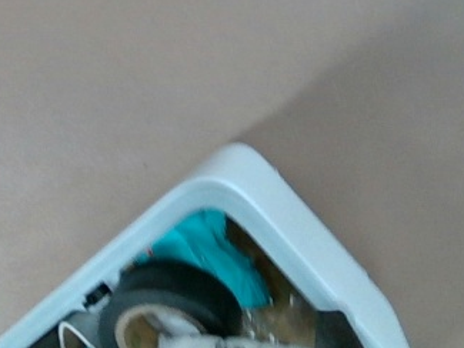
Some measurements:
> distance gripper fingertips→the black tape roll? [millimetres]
~53mm
